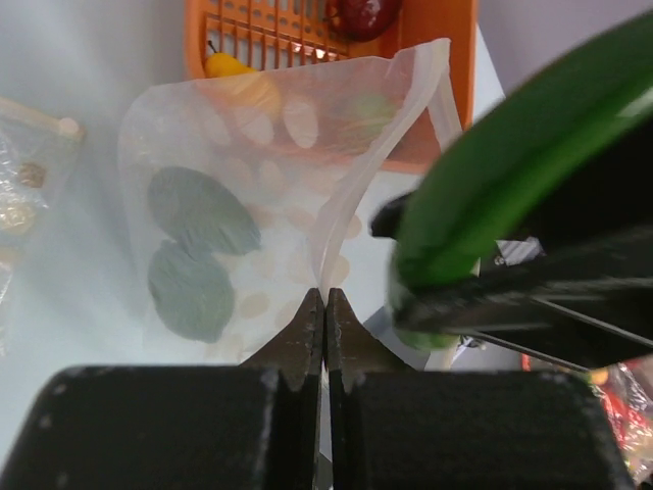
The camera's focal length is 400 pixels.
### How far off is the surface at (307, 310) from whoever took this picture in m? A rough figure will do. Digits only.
0.12

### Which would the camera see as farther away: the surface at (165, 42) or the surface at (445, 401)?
surface at (165, 42)

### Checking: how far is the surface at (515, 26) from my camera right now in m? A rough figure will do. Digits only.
0.64

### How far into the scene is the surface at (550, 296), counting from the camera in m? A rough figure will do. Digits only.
0.11

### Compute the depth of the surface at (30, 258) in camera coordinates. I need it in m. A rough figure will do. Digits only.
0.37

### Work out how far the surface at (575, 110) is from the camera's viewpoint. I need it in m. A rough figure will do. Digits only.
0.07

